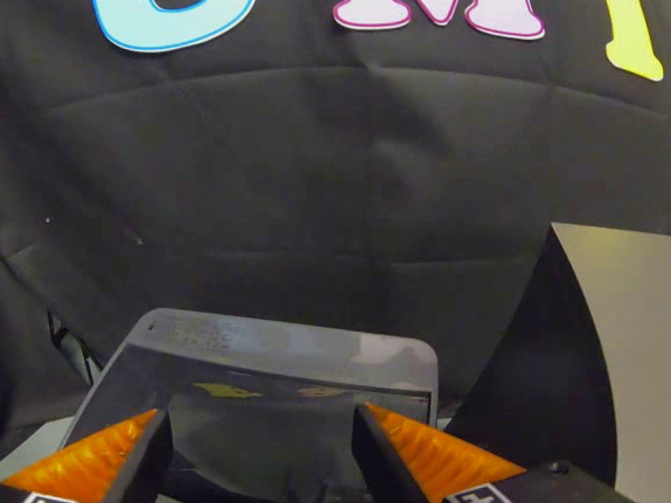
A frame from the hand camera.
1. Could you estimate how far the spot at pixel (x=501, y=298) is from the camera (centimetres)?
around 74.8 centimetres
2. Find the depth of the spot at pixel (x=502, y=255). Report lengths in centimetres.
around 68.7 centimetres
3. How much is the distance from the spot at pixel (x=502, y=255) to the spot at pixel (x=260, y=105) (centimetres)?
around 52.4 centimetres
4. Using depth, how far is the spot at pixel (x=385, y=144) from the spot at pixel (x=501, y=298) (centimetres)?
around 43.6 centimetres
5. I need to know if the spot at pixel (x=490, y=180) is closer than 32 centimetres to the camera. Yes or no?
no
